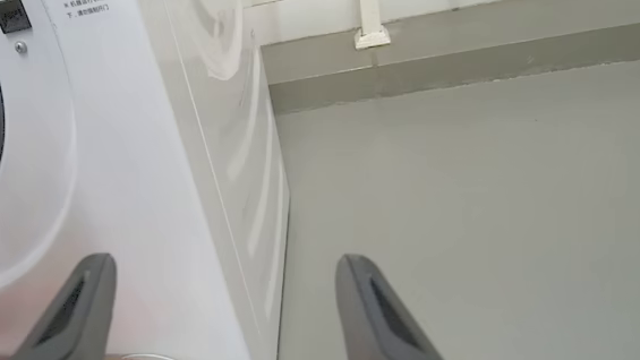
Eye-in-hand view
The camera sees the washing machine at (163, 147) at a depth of 39.3 centimetres.
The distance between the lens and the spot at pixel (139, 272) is 45.6 centimetres.
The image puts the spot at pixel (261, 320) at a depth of 58.1 centimetres.
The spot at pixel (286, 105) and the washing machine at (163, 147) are 86.1 centimetres apart.
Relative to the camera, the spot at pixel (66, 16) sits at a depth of 34.1 centimetres.
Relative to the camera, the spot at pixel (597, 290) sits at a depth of 70.3 centimetres.
